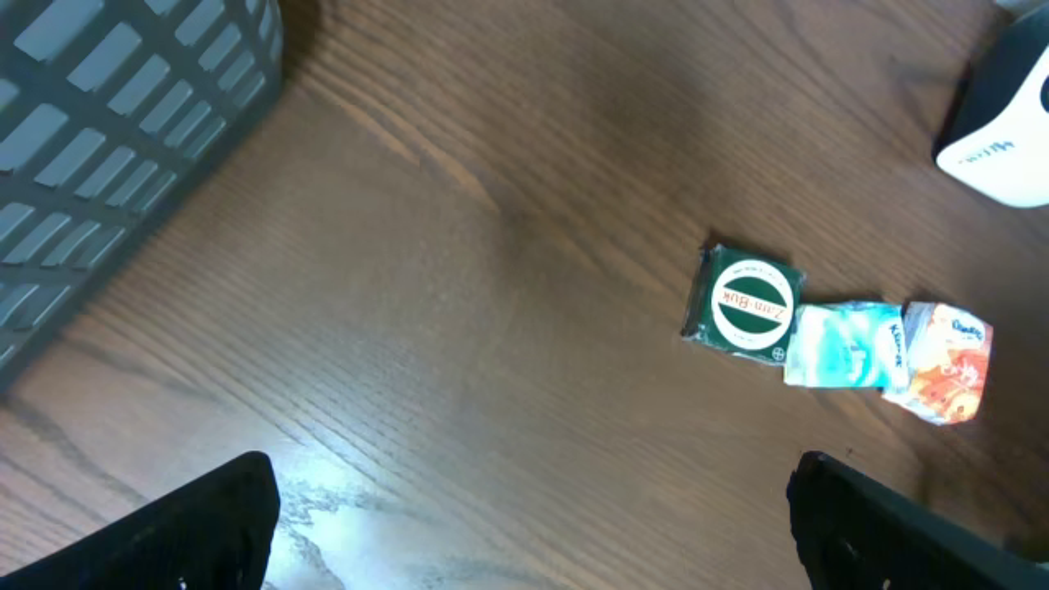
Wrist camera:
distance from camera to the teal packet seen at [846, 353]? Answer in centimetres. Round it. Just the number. 33
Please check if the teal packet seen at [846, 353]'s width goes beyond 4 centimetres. Yes
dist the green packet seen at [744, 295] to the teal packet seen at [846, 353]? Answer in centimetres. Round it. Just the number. 7
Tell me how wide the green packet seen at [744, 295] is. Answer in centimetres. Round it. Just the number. 6
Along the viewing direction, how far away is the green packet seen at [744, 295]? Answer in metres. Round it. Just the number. 0.33
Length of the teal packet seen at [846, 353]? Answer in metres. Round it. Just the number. 0.08
